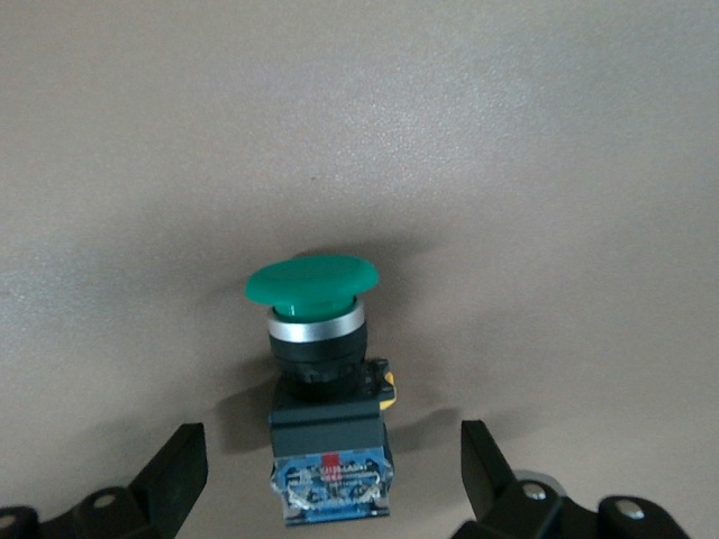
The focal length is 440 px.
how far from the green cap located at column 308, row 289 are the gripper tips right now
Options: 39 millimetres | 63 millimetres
63 millimetres
